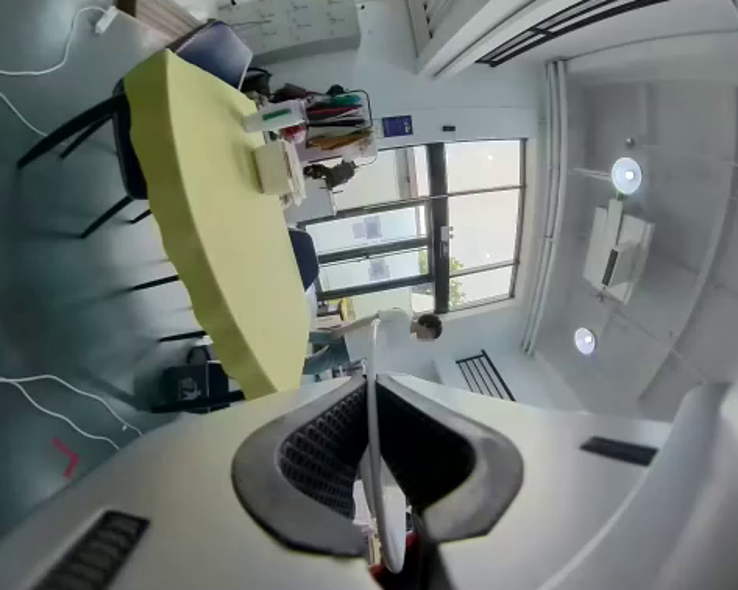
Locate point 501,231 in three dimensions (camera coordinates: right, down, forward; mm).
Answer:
(2740, -1241, 4366)

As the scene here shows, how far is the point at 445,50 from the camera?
175.0cm

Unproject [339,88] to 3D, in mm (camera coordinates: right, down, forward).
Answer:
(-386, -2689, 2372)

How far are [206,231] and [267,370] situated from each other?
46.0 centimetres

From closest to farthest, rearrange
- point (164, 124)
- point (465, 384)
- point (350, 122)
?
point (164, 124), point (350, 122), point (465, 384)

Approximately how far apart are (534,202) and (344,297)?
165.33 inches

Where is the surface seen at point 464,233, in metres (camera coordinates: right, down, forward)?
(1.860, -1.167, 4.292)

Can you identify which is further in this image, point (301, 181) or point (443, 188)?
point (443, 188)

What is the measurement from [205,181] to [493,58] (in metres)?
4.29

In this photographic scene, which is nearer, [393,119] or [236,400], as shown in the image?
[236,400]

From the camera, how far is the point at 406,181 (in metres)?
3.68

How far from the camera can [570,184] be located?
3.29 meters

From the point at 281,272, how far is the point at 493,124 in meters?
4.13

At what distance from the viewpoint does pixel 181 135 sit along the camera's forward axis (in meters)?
0.37

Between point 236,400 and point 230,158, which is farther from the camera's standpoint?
point 236,400

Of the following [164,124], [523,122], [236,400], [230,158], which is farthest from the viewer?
[523,122]

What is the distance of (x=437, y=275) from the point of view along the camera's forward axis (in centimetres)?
469.0

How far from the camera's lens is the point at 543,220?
3.86 m

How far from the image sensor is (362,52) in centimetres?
229.3

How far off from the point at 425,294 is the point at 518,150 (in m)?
3.43

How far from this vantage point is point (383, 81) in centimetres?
255.6

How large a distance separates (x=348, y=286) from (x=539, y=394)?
475.5 centimetres

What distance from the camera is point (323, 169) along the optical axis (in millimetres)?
2886
